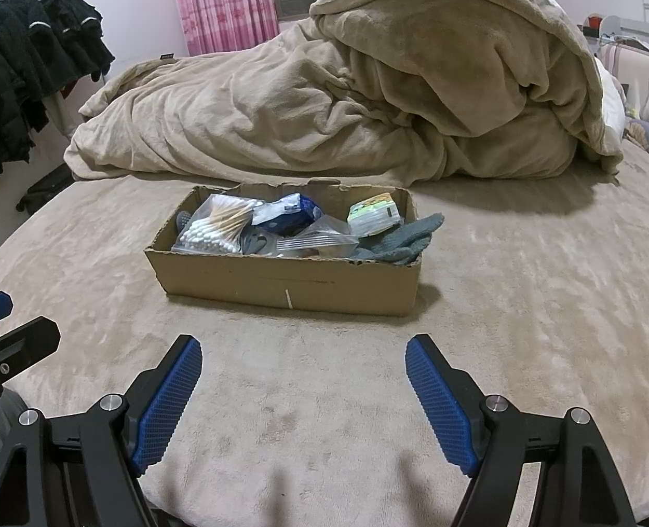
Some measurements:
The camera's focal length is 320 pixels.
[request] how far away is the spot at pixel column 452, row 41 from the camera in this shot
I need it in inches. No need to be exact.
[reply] about 11 in
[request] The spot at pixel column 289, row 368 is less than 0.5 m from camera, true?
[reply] yes
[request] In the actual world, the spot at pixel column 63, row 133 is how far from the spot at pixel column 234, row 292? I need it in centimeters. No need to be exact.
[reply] about 177 cm
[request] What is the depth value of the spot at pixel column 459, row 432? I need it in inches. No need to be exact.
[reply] about 3 in
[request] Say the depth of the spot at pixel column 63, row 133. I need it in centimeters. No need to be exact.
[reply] about 120 cm
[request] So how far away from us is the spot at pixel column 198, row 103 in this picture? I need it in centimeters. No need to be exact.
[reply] about 49 cm
